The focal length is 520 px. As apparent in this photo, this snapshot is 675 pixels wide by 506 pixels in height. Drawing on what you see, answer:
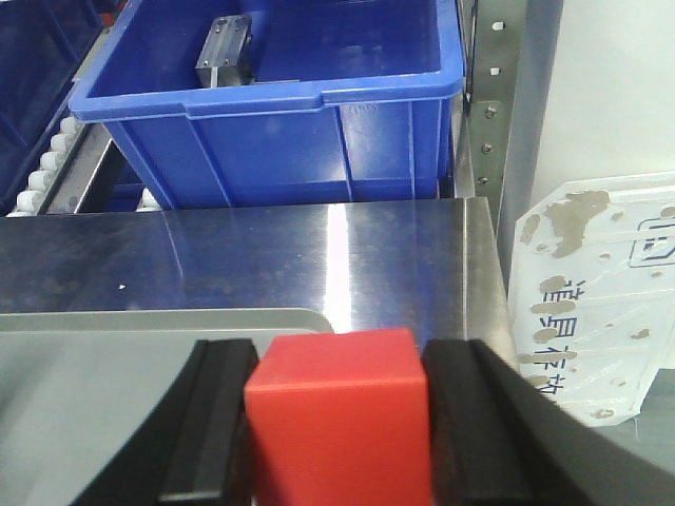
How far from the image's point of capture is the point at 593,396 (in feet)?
3.722

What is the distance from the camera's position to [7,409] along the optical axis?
1.360 ft

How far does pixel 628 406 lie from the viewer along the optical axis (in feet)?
3.816

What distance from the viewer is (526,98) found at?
0.756m

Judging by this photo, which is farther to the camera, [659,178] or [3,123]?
[659,178]

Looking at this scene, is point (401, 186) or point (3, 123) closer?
point (401, 186)

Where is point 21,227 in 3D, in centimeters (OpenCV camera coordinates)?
(-35.8, -1.2, 59.2)

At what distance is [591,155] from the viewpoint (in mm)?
756

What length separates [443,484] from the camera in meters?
0.087

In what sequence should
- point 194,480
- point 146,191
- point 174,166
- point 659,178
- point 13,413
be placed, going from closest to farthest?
point 194,480 < point 13,413 < point 174,166 < point 146,191 < point 659,178

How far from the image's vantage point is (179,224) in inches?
22.07

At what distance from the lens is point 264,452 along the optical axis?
0.097 m

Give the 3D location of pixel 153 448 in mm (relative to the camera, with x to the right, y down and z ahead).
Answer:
(-30, 33, 84)

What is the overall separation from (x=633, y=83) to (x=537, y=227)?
235 millimetres

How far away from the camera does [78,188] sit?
2.099 feet

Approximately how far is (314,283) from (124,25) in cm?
34.7

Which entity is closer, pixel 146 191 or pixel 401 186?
pixel 401 186

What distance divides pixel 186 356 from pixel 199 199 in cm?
21.1

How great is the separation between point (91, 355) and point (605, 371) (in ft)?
3.238

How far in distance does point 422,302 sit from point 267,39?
1.857 feet

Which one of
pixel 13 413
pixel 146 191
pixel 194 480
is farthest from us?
pixel 146 191

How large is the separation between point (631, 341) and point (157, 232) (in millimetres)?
887

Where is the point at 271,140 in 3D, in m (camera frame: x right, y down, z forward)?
(-0.067, -0.094, 0.507)
